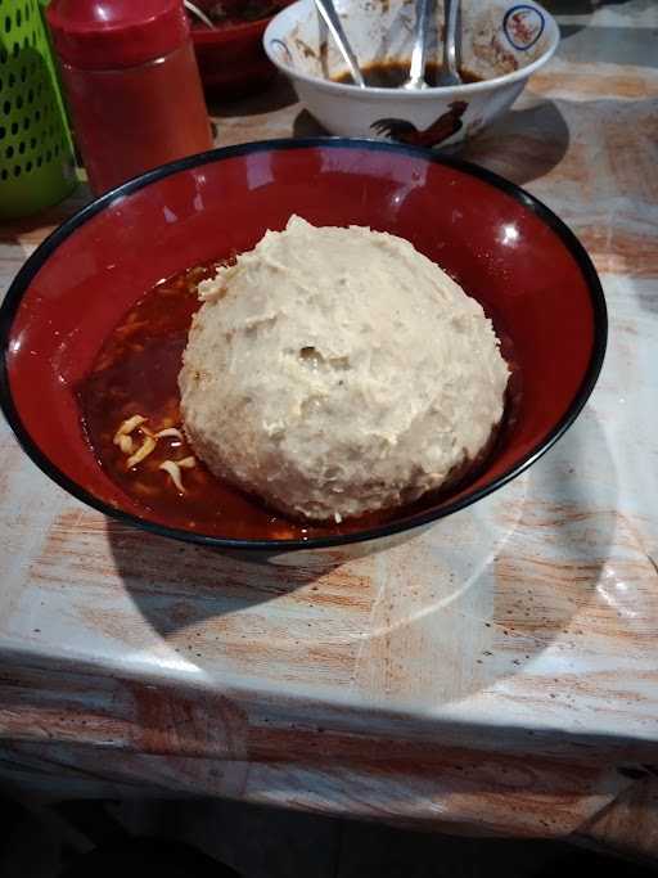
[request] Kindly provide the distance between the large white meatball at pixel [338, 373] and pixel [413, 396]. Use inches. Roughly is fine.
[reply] 1 inch.
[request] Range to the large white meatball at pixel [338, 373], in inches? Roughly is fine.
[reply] 16 inches.
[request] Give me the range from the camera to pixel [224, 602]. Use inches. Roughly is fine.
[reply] 16 inches.
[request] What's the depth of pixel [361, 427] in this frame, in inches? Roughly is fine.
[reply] 15 inches.
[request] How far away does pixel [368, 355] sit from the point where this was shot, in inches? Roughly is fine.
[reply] 16 inches.
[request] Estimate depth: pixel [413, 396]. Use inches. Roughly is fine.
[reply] 16 inches.
